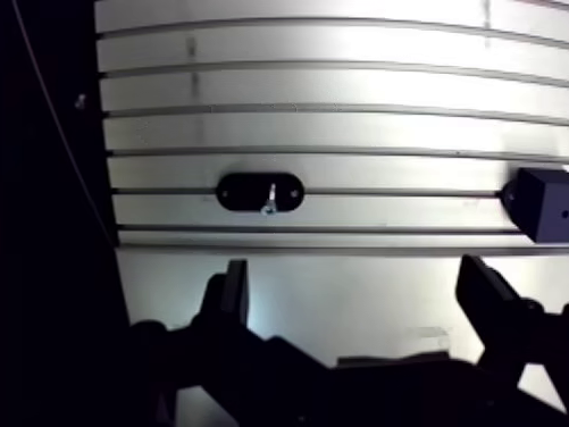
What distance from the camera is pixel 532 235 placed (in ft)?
1.499

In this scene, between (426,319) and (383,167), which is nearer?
(383,167)

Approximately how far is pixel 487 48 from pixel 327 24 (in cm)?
19.2

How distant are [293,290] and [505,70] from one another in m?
0.384

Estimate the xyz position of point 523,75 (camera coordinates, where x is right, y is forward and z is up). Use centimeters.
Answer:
(29.4, 45.9, 17.0)

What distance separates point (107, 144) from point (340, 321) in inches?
15.01

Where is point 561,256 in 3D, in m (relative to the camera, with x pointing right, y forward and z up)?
(0.389, 0.521, -0.059)

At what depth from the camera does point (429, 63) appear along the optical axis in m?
0.459

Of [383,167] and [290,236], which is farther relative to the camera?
[290,236]

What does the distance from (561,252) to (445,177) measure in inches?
8.59

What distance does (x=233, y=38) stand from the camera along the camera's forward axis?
463 mm

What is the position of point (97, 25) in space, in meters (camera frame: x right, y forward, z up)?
(-0.228, 0.462, 0.231)

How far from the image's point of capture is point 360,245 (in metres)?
0.541

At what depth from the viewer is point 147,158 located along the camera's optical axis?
517 millimetres

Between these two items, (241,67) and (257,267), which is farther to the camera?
(257,267)

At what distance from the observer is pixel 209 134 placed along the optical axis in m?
0.504

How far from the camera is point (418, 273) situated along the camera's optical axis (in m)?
0.540

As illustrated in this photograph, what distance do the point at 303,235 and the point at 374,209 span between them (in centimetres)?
9.3

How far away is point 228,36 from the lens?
463mm

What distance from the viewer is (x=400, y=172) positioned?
50.6 centimetres

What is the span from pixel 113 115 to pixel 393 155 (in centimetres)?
34.7
